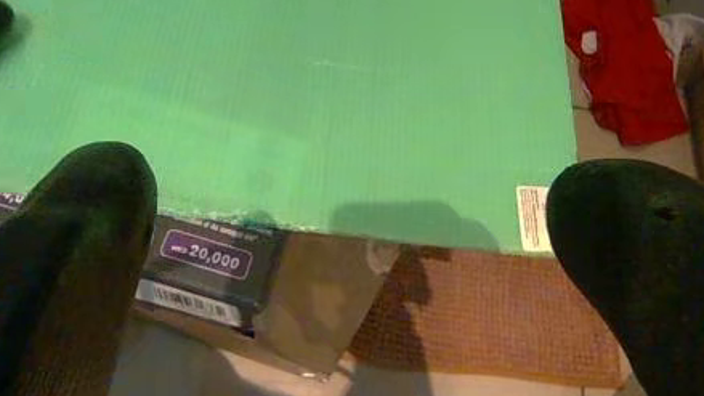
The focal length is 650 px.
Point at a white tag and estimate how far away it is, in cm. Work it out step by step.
Pixel: (530, 196)
Endpoints: (531, 186), (535, 251)
Size in pixels = sqrt((535 - 531)^2 + (251 - 186)^2) = 65 px
Physical size ≈ 2.7 cm
Depth = focal length * physical size / size in pixels = 650 * 2.7 / 65 = 27.0 cm
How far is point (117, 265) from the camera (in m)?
0.083
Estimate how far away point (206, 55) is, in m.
0.286
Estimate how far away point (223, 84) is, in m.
0.279
